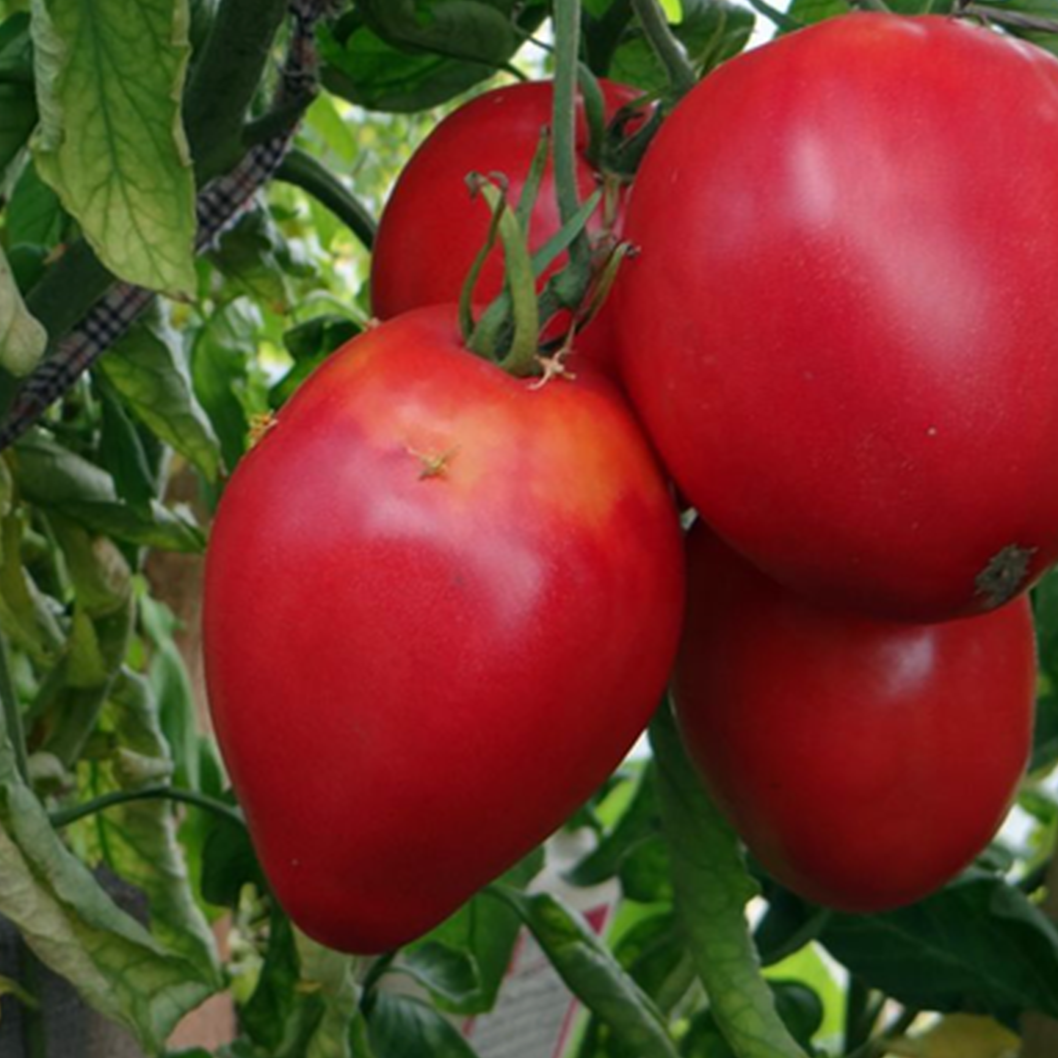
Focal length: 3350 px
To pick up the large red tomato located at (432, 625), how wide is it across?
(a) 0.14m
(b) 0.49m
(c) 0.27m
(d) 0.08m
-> d
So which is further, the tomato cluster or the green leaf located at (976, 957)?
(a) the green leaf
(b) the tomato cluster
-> a
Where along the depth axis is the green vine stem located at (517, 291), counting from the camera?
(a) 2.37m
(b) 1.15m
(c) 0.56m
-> c
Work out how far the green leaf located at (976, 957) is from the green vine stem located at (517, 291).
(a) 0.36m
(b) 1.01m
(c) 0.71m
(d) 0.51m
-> a
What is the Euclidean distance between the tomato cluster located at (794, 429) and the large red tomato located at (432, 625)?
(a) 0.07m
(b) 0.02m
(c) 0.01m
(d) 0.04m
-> a
